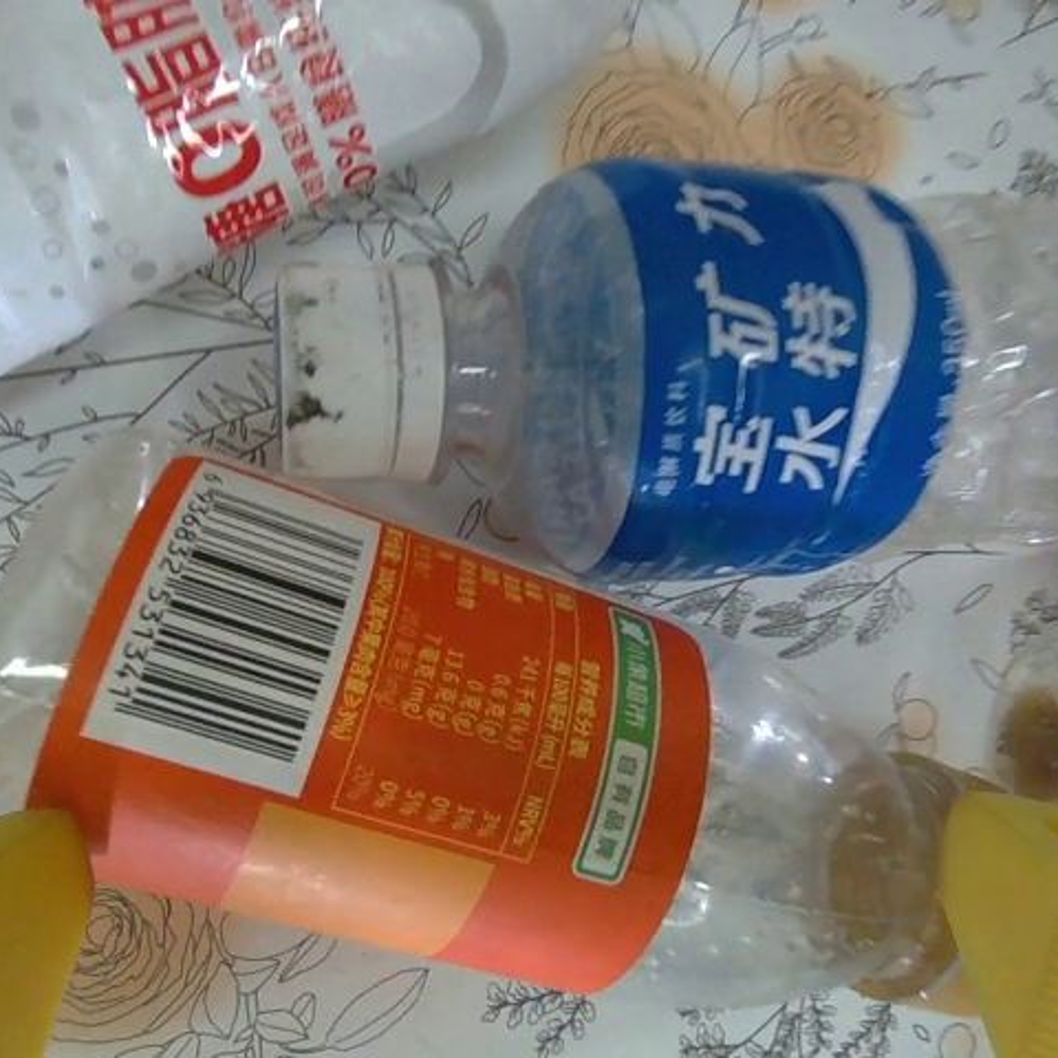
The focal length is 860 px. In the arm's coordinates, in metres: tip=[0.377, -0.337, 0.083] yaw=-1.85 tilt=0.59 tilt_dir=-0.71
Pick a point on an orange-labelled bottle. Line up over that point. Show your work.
Orange-labelled bottle: at (397, 728)
Spot straight below the gripper: (500, 835)
Gap right in the image ≈ -0.012 m
Gap up in the image ≈ 0.012 m
Image right, in the arm's axes = (cos(yaw), sin(yaw)) = (cos(-1.85), sin(-1.85)) = (-0.276, -0.961)
Image up, in the arm's axes = (-sin(yaw), cos(yaw)) = (0.961, -0.276)
Move = gap right * image right + gap up * image up = -0.012 * (-0.276, -0.961) + 0.012 * (0.961, -0.276) = (0.015, 0.008) m
Goal = tip + move = (0.377, -0.337) + (0.015, 0.008) = (0.392, -0.329) m
Distance to move = sqrt(0.015^2 + 0.008^2) = 0.017 m
Already lined up (within 0.02 m)? 0.017 < 0.02, so yes
